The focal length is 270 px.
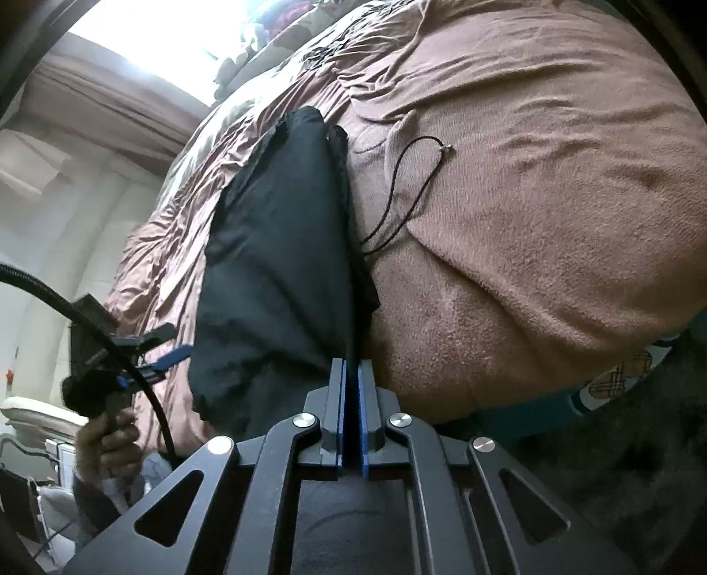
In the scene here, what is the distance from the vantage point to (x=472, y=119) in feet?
0.66

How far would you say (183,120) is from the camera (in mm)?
1204

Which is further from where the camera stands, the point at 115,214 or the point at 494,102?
the point at 115,214

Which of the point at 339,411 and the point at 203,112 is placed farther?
the point at 203,112

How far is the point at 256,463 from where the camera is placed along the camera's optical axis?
0.06 metres

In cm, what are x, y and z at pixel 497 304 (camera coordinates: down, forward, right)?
(0.4, 14.4, 8.6)

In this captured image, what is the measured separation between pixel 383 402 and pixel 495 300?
0.10 metres

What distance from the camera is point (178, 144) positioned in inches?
49.56

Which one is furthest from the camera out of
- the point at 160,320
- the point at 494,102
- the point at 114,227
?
the point at 114,227

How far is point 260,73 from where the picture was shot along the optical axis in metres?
1.11

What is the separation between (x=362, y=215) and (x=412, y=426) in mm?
205

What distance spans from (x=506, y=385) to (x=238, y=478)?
133 millimetres

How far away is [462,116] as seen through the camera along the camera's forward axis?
8.20 inches

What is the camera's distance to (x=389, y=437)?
0.08 meters

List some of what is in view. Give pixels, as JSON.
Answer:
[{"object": "drawstring", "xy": [418, 197]}]

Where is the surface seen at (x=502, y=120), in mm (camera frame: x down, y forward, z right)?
(-154, 178, 135)

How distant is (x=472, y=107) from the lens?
203 millimetres
